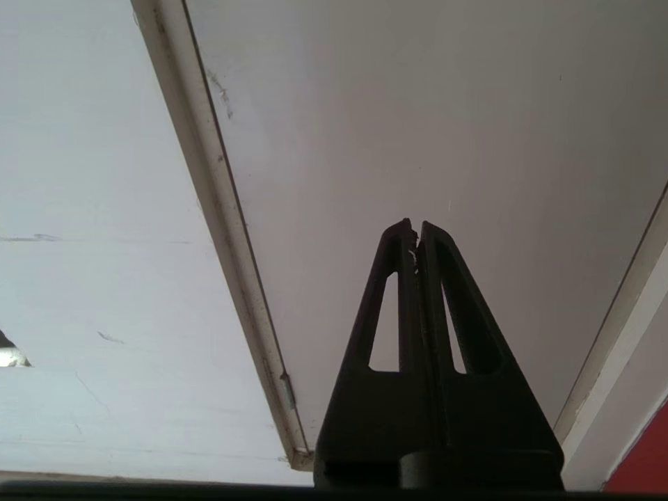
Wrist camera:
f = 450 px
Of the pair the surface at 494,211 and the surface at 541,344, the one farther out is the surface at 541,344.
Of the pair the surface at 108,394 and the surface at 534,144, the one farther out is the surface at 108,394.
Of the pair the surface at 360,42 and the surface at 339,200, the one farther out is the surface at 339,200.
